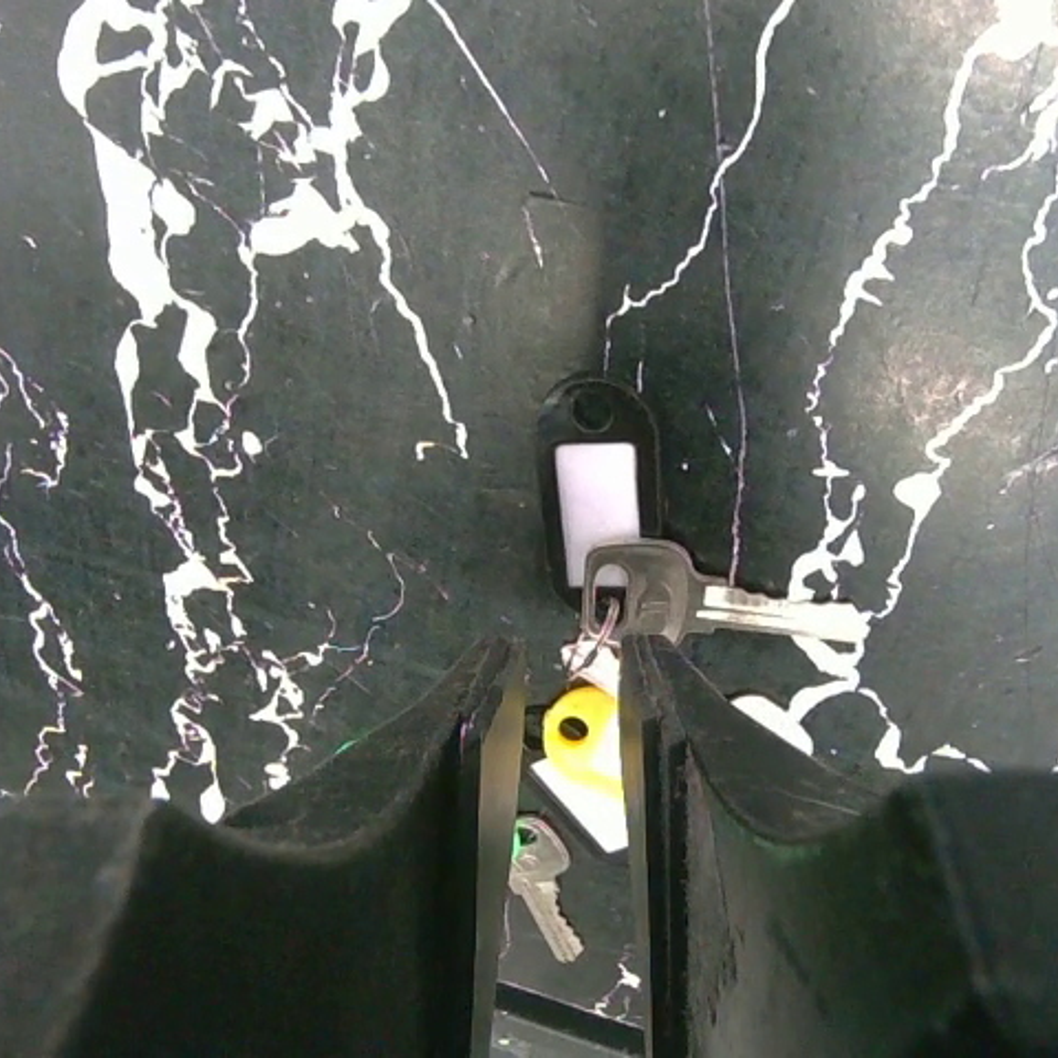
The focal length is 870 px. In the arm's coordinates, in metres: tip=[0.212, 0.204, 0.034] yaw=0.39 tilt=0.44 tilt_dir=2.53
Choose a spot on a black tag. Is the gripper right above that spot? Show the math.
Black tag: pixel (594, 499)
Going straight down, the gripper lands at: (571, 574)
Error right in the picture ≈ 0.005 m
Error up in the picture ≈ 0.016 m
Picture right, in the arm's axes = (cos(yaw), sin(yaw)) = (cos(0.39), sin(0.39)) = (0.925, 0.380)
Picture up, in the arm's axes = (-sin(yaw), cos(yaw)) = (-0.380, 0.925)
Move = error right × picture right + error up × picture up = 0.005 × (0.925, 0.380) + 0.016 × (-0.380, 0.925) = (-0.001, 0.017) m
New position = tip + move = (0.212, 0.204) + (-0.001, 0.017) = (0.211, 0.221) m
Distance to move = √((-0.001)² + 0.017²) = 0.017 m
Lined up (within 0.02 m)? 0.017 < 0.02, so yes
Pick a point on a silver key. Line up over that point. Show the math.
Silver key: pixel (704, 598)
Going straight down, the gripper lands at: (571, 574)
Error right in the picture ≈ 0.026 m
Error up in the picture ≈ -0.001 m
Picture right, in the arm's axes = (cos(yaw), sin(yaw)) = (cos(0.39), sin(0.39)) = (0.925, 0.380)
Picture up, in the arm's axes = (-sin(yaw), cos(yaw)) = (-0.380, 0.925)
Move = error right × picture right + error up × picture up = 0.026 × (0.925, 0.380) + (-0.001) × (-0.380, 0.925) = (0.024, 0.009) m
New position = tip + move = (0.212, 0.204) + (0.024, 0.009) = (0.236, 0.213) m
Distance to move = √(0.024² + 0.009²) = 0.026 m
Lined up to begin with (within 0.02 m)? 0.026 ≥ 0.02, so no
